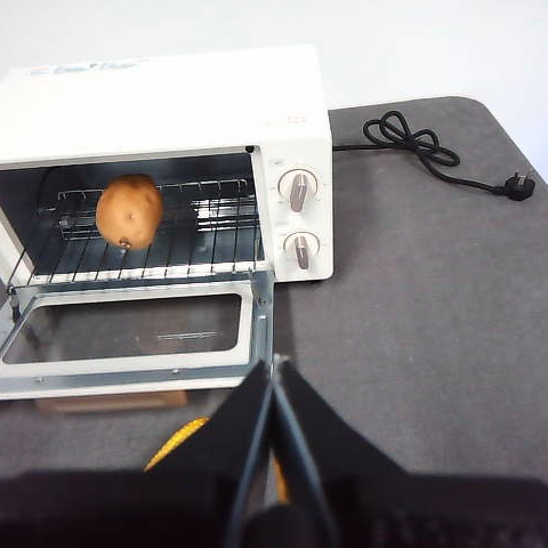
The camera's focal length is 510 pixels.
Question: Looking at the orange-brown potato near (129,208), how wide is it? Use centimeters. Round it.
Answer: about 6 centimeters

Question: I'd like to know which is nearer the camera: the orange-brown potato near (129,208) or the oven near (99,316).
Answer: the orange-brown potato

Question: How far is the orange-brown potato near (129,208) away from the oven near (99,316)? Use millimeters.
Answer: about 149 millimeters

